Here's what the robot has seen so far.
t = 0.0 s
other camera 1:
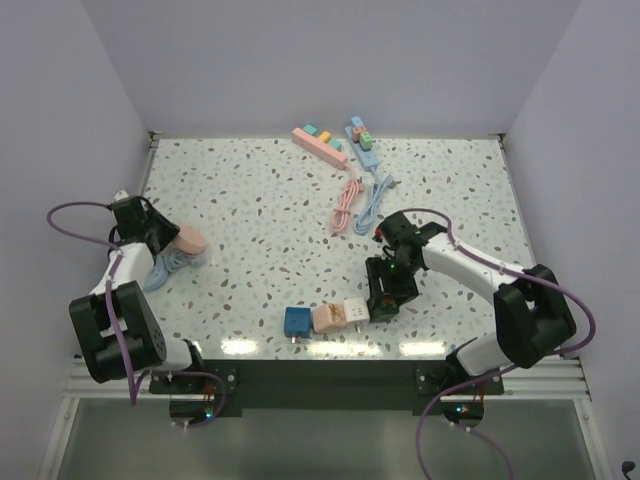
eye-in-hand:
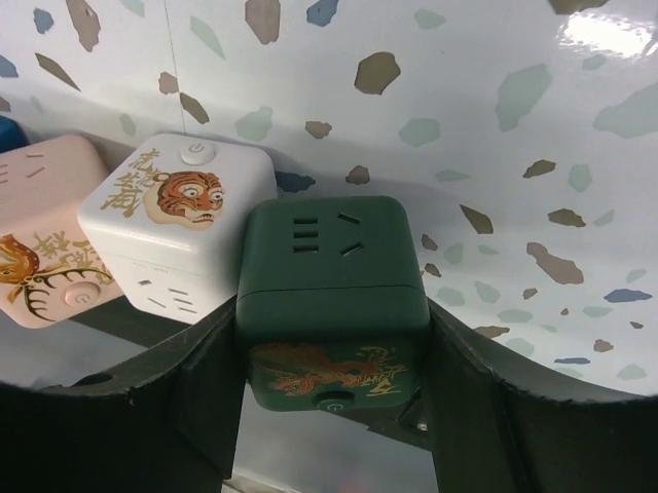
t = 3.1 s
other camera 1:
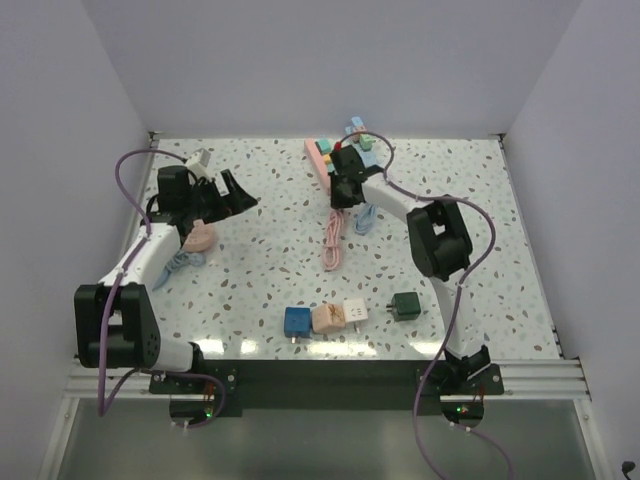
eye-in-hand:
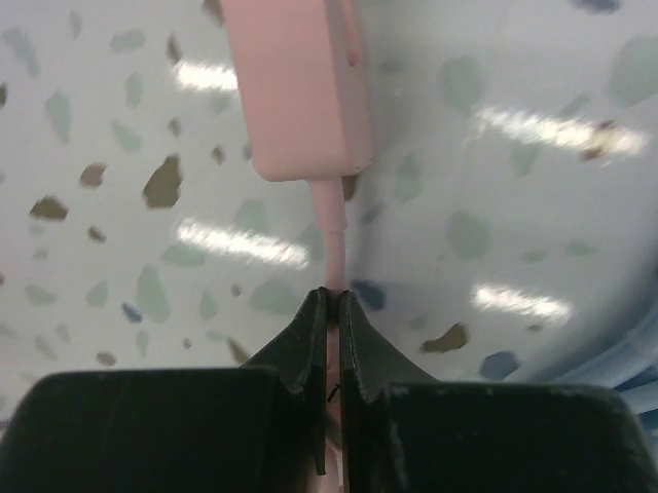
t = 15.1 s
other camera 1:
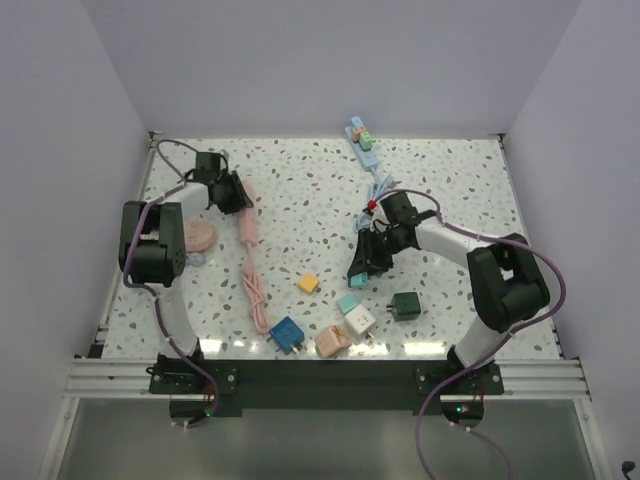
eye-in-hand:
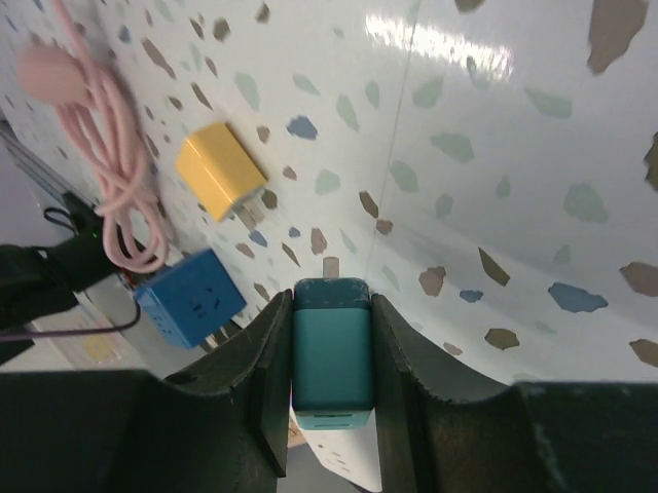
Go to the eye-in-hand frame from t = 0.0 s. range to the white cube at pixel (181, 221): 13.6 cm.
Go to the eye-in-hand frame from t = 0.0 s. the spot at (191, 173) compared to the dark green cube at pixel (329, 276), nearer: The dark green cube at pixel (329, 276).
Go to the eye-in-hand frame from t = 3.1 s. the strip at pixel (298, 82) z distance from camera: 10.0 cm.
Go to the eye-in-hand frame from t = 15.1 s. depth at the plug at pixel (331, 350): 12.5 cm.
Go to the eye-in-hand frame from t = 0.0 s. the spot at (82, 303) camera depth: 17.8 cm.
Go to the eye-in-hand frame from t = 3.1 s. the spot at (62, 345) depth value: 19.7 cm.
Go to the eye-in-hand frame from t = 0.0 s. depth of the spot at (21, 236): 14.7 cm.
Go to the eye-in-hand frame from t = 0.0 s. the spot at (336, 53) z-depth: 12.8 cm.
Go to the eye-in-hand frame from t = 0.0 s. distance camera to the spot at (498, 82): 12.1 cm.
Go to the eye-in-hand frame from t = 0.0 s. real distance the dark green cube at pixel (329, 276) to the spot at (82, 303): 12.6 cm.
